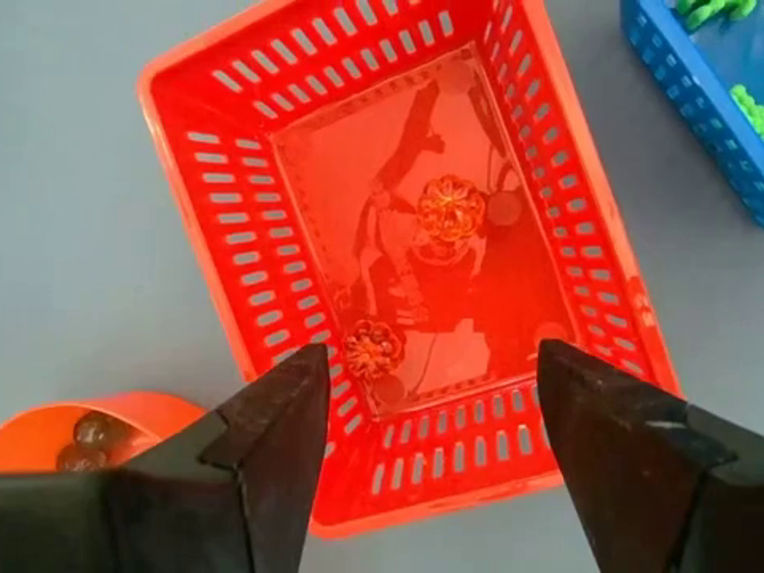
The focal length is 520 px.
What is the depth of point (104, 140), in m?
0.23
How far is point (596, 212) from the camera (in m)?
0.13
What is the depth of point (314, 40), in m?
0.16
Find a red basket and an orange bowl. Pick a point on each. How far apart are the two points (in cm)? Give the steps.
Red basket: pixel (338, 109), depth ~ 19.7 cm
Orange bowl: pixel (26, 443), depth ~ 20.9 cm
Offset in the image plane ~ 18.4 cm
Depth offset = 20.9 - 19.7 = 1.2 cm
Total distance = sqrt(offset in the image plane**2 + depth offset**2) = sqrt(18.4**2 + 1.2**2) = 18.4 cm
